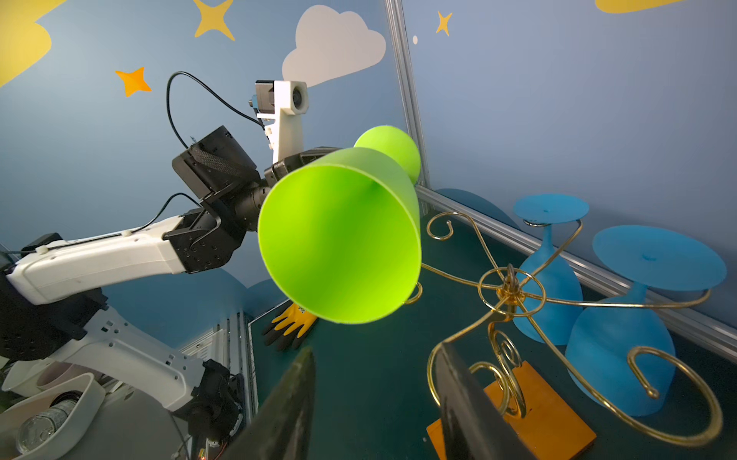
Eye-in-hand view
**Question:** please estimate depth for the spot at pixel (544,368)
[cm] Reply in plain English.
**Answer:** The spot at pixel (544,368) sits about 47.3 cm away.

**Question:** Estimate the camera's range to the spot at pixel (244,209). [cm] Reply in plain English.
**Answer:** It's roughly 32.7 cm from the lens.

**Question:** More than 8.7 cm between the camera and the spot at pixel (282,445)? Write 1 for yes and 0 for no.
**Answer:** 0

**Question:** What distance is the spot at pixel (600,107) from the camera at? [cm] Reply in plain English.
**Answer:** 43.0 cm, roughly.

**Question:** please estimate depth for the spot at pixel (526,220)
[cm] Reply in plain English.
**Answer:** Estimated at 31.5 cm.

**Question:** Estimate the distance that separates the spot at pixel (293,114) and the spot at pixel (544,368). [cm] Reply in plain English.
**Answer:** About 57.8 cm.

